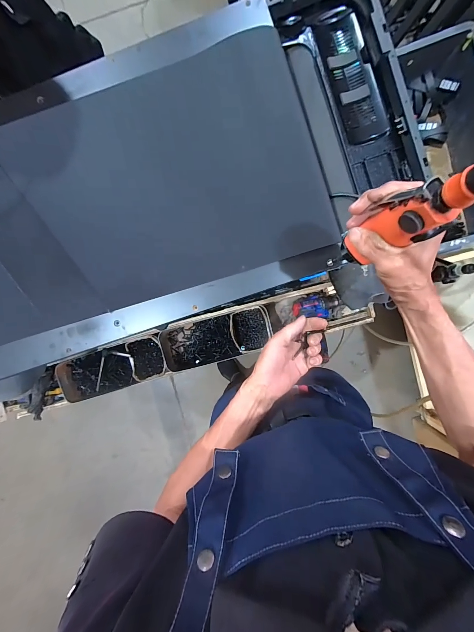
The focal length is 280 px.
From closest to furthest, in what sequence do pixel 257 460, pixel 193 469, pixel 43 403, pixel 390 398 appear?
pixel 257 460, pixel 193 469, pixel 43 403, pixel 390 398

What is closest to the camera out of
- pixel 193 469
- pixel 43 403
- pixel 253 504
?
pixel 253 504

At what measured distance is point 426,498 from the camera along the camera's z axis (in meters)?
0.231

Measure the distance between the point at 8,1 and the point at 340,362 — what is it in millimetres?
1593

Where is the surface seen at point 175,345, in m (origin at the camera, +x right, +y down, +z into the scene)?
(-0.189, 0.089, 0.855)

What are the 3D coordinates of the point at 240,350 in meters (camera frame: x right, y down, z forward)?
(0.011, 0.099, 0.790)

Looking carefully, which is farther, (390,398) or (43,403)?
(390,398)

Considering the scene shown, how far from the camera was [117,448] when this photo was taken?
1526 mm

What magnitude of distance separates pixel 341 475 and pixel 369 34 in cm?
71.1

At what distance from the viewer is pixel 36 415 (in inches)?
33.15

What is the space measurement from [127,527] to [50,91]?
0.712 meters

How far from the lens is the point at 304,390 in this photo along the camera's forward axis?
1.810ft

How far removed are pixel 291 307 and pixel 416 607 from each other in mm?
711

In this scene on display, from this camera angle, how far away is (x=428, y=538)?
8.11 inches

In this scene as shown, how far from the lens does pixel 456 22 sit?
658mm

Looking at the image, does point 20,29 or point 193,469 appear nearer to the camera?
point 193,469

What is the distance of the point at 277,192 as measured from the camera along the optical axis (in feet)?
2.283

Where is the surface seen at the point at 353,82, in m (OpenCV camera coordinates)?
(0.224, -0.449, 0.537)

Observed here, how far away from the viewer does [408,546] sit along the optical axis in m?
0.202

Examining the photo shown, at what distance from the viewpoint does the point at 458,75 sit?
664 mm

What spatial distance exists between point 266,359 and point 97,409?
1355 millimetres

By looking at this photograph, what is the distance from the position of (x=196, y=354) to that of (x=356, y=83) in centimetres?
72.8

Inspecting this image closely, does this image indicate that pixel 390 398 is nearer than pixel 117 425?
Yes
